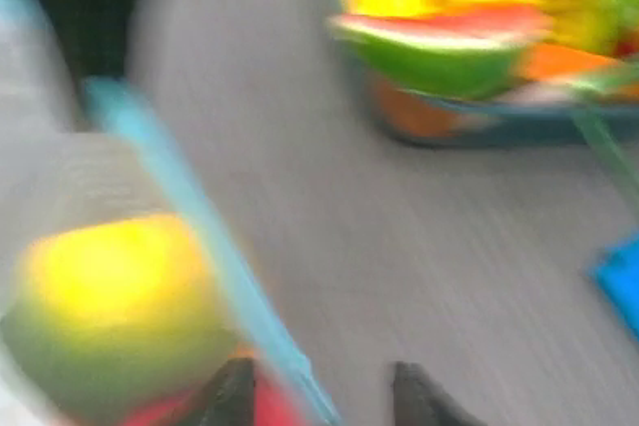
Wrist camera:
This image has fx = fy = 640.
the watermelon slice at column 459, row 54 camera depth = 15 in
the watermelon slice at column 459, row 54 lateral offset from jaws = Right: 3 in
